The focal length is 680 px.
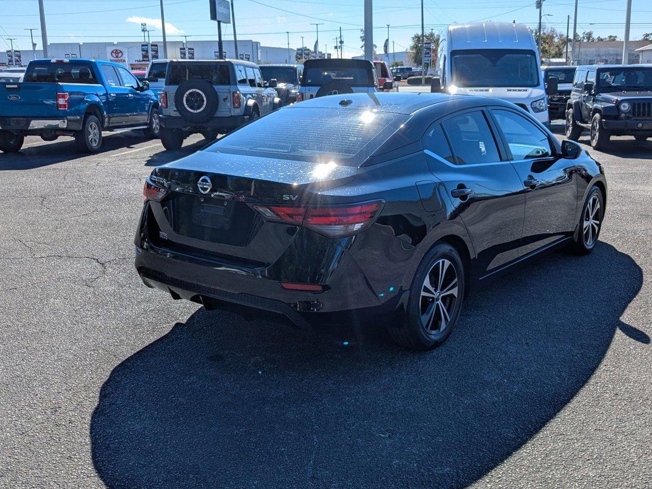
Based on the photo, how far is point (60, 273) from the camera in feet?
19.6

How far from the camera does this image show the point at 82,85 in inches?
566

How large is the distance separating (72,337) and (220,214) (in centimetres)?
150

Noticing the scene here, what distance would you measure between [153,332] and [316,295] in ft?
5.08

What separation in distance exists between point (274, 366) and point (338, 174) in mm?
1219

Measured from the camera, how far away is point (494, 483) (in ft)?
9.52

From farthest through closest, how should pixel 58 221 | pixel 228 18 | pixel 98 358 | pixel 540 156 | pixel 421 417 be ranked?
pixel 228 18 → pixel 58 221 → pixel 540 156 → pixel 98 358 → pixel 421 417

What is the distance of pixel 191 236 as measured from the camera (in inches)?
157

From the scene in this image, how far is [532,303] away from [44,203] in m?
6.77

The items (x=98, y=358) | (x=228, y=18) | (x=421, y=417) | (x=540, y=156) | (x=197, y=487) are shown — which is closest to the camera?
(x=197, y=487)

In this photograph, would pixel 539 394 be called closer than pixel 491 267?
Yes

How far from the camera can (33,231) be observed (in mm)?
7534

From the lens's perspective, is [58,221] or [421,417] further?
[58,221]

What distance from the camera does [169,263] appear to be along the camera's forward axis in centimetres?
405

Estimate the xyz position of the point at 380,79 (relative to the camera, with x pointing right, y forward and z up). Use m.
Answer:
(1.92, 23.91, 5.82)

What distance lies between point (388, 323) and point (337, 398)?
1.73 feet

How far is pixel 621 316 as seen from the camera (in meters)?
4.77

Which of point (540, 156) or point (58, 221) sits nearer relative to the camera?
point (540, 156)

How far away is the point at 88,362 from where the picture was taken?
417 centimetres

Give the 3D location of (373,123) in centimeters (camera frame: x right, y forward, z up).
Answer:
(31, 439, 79)

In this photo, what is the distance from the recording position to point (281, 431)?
335 centimetres

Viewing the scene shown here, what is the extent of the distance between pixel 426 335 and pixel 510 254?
1.26 metres

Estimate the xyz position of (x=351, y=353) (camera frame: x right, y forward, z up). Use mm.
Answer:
(162, 4256, -683)
